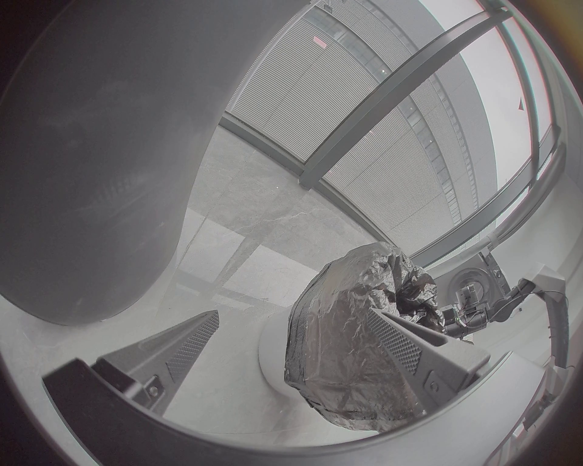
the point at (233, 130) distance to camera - 64.3 cm
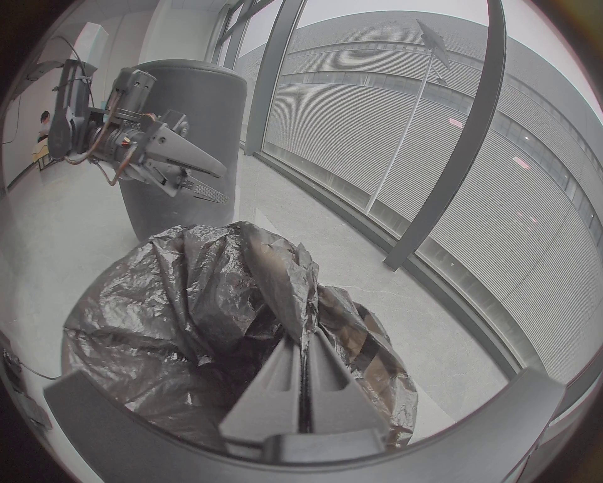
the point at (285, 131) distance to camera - 108.8 cm
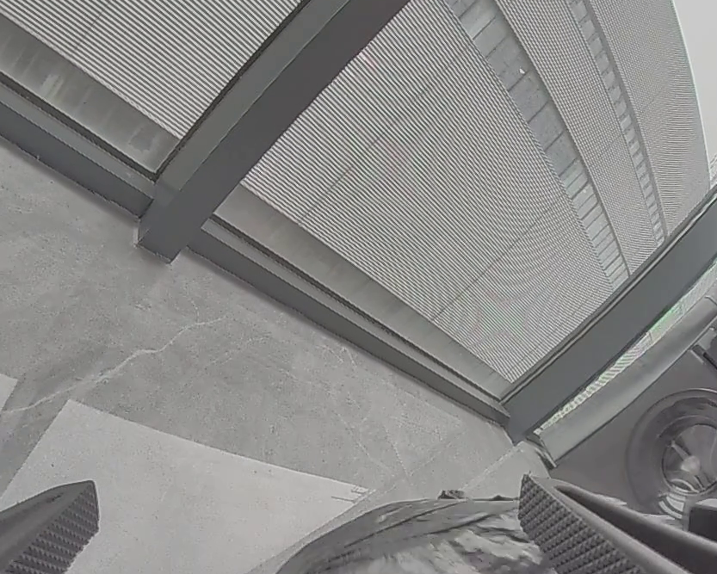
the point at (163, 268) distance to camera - 64.6 cm
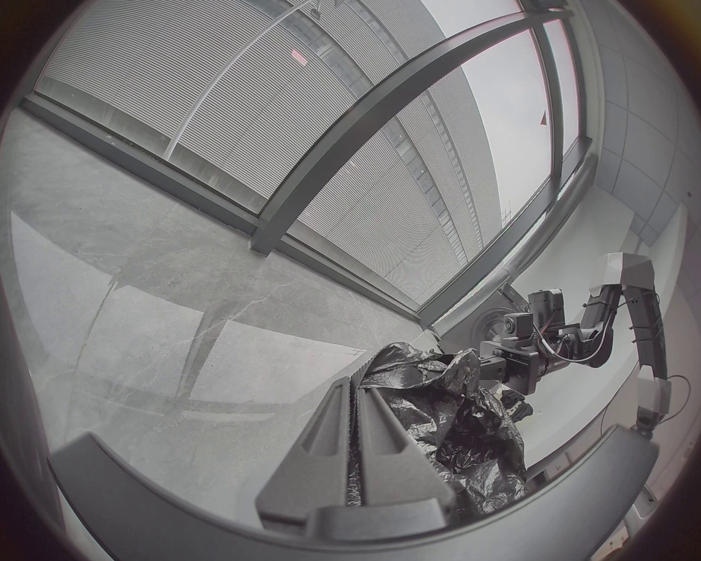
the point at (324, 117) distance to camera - 49.6 cm
